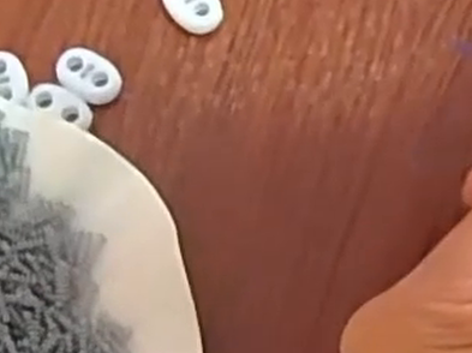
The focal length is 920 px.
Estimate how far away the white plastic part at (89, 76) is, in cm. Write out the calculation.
Opposite edges: (59, 56), (119, 95)
Physical span ≈ 2.3 cm
Apparent span = √((119 − 59)² + (95 − 56)²) = 72 px
Distance from the camera = focal length × physical span / apparent span = 920 × 2.3 / 72 = 29.4 cm
